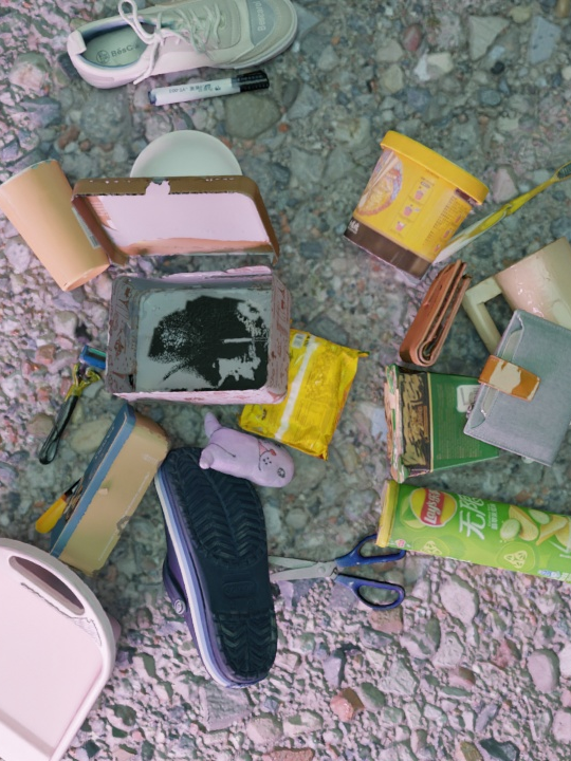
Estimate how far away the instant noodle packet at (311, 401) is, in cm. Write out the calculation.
Edges: (323, 338), (280, 443)
Actual size across the line of sight ≈ 12.0 cm
Size in pixels = sqrt((323 - 280)^2 + (443 - 338)^2) = 113 px
Focal length ≈ 970 px
Distance from the camera = focal length * actual size / size in pixels = 970 * 12.0 / 113 = 103.0 cm
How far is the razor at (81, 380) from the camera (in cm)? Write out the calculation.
Edges: (97, 349), (46, 464)
Actual size across the line of sight ≈ 13.7 cm
Size in pixels = sqrt((97 - 46)^2 + (464 - 349)^2) = 126 px
Distance from the camera = focal length * actual size / size in pixels = 970 * 13.7 / 126 = 105.5 cm
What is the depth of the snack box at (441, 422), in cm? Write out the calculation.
Edges: (398, 365), (398, 482)
Actual size across the line of sight ≈ 11.9 cm
Size in pixels = 482 - 365 = 117 px
Distance from the camera = focal length * actual size / size in pixels = 970 * 11.9 / 117 = 98.7 cm
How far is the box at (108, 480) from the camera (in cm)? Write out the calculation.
Edges: (150, 418), (67, 564)
Actual size across the line of sight ≈ 17.6 cm
Size in pixels = sqrt((150 - 67)^2 + (564 - 418)^2) = 168 px
Distance from the camera = focal length * actual size / size in pixels = 970 * 17.6 / 168 = 101.6 cm
